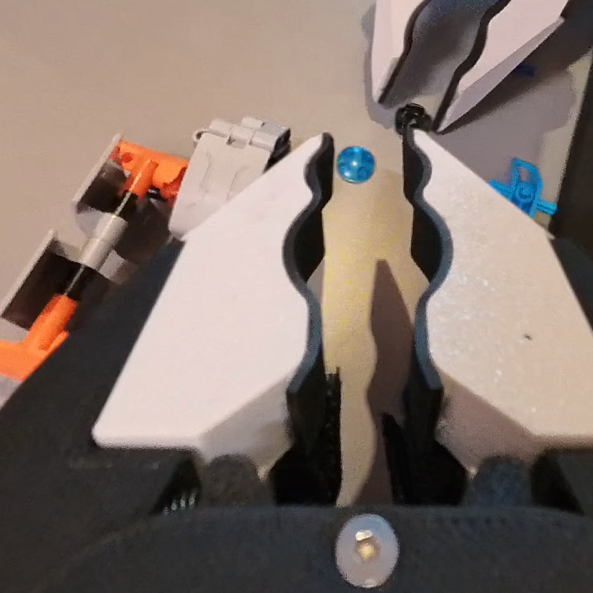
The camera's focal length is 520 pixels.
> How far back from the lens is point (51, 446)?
0.072m.
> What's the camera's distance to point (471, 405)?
0.068m.
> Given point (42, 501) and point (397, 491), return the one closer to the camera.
Point (42, 501).
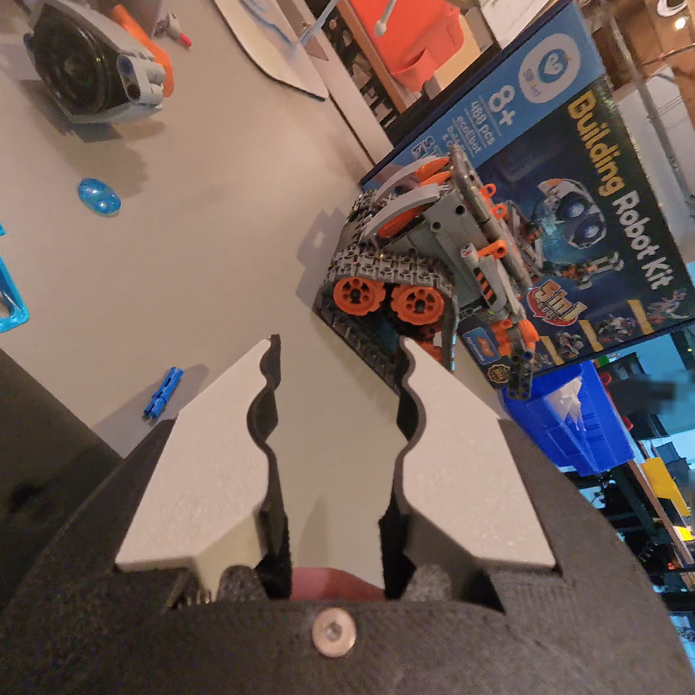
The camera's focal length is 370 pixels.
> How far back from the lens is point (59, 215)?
0.149m.
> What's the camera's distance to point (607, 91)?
0.337m.
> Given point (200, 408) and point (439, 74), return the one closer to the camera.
Point (200, 408).
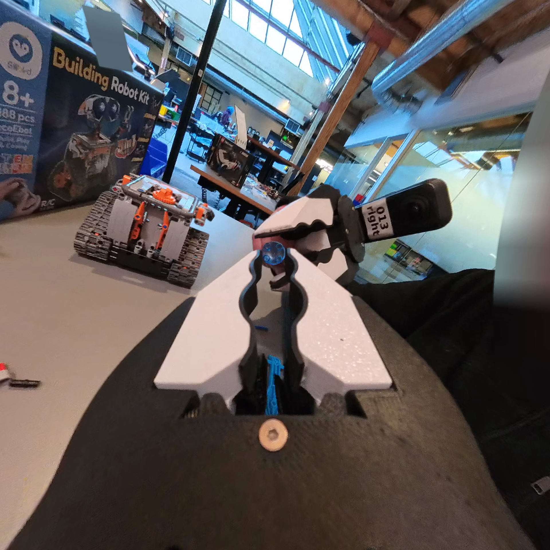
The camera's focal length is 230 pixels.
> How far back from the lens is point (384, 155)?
4.604m.
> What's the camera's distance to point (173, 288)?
0.351m.
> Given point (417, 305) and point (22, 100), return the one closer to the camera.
Point (22, 100).
